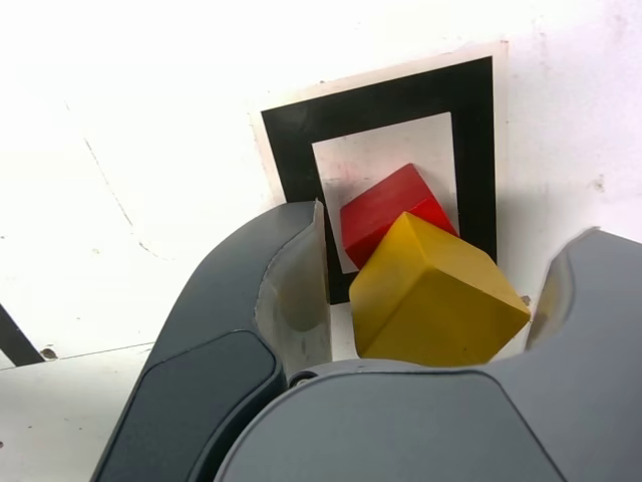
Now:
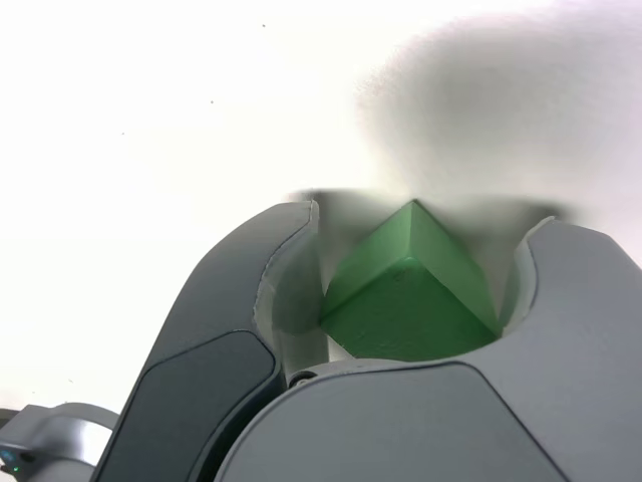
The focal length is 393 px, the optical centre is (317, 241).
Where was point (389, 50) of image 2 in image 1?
out of view
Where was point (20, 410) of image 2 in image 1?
out of view
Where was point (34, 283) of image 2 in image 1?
out of view
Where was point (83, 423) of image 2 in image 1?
out of view
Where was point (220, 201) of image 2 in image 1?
out of view
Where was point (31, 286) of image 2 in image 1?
out of view
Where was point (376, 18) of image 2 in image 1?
out of view
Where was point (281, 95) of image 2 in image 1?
out of view
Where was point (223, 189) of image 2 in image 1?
out of view
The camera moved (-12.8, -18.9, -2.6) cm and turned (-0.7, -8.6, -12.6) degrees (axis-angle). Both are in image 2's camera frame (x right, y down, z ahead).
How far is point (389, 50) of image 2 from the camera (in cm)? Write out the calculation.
Same point in image 1: out of view, so can't triangulate
Depth by eye ≈ 12.5 cm
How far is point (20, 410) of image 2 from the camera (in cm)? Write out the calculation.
Same point in image 1: out of view, so can't triangulate
Depth by eye ≈ 28.6 cm
